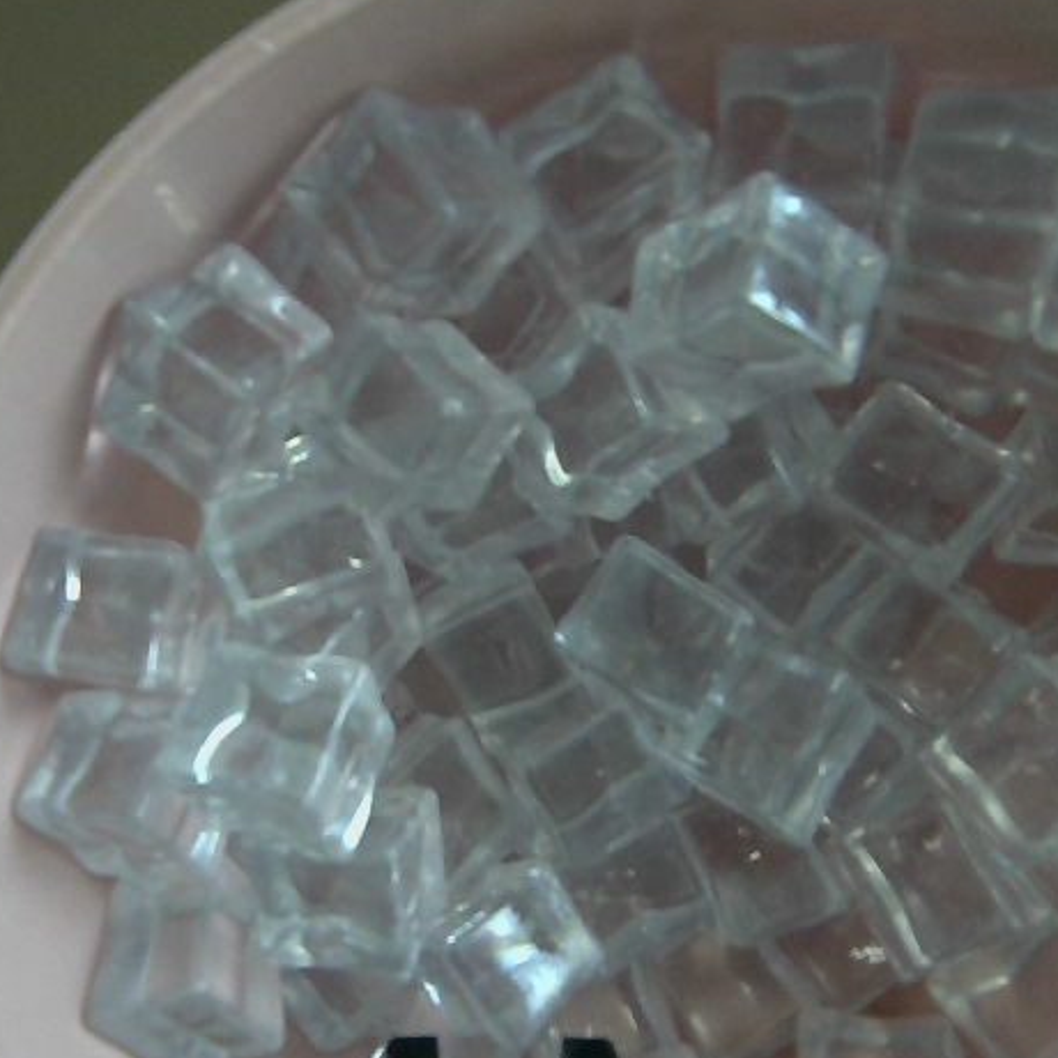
How wide is the ice at 109,612 from the gripper's point of view?
(A) 1.0 centimeters (B) 4.3 centimeters (C) 1.6 centimeters (D) 2.6 centimeters
=> D
Give me the range from the camera to the ice at 109,612.
(A) 4.1 centimeters (B) 26.4 centimeters (C) 7.6 centimeters (D) 14.1 centimeters
=> D
